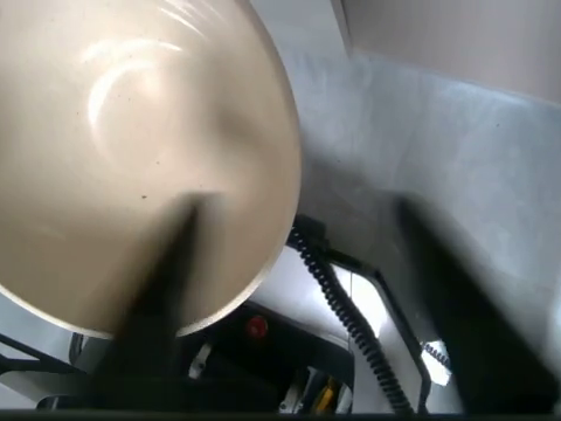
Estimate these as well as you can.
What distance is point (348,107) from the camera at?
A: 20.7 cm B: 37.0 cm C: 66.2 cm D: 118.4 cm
C
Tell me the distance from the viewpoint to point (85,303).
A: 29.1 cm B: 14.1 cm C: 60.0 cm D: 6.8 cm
B
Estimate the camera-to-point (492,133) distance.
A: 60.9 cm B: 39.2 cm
A
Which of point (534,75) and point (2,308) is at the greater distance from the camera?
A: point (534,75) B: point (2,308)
B
